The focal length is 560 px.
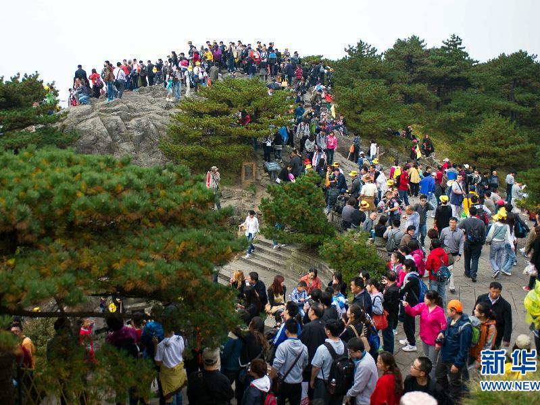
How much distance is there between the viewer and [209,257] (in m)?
6.86

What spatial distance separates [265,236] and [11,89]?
10.7m

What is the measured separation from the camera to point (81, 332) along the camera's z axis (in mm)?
8203

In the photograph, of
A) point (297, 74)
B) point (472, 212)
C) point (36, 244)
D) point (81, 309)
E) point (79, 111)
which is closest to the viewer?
point (36, 244)

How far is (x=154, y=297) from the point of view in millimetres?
7226

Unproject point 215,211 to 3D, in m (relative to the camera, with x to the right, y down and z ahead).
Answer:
(-0.74, 0.13, 7.78)

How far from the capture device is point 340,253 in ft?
41.6

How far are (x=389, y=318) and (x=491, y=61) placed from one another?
116 feet

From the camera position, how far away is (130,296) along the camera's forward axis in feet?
24.3

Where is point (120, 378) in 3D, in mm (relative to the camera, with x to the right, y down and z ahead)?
(-1712, 2023, 6505)

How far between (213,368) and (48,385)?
6.19ft

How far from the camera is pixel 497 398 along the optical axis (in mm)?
5843

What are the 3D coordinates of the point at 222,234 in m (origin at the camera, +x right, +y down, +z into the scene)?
(-0.62, 0.42, 7.29)

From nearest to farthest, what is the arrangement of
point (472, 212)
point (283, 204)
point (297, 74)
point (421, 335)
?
point (421, 335)
point (472, 212)
point (283, 204)
point (297, 74)

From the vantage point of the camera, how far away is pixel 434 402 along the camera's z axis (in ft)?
17.5

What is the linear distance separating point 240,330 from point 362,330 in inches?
70.3

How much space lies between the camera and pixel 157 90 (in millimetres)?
30125

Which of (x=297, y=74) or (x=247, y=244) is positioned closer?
(x=247, y=244)

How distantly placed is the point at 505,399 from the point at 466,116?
29641mm

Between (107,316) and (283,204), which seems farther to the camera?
(283,204)

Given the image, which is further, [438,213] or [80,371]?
[438,213]

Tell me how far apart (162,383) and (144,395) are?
53.0 inches

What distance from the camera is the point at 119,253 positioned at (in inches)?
252
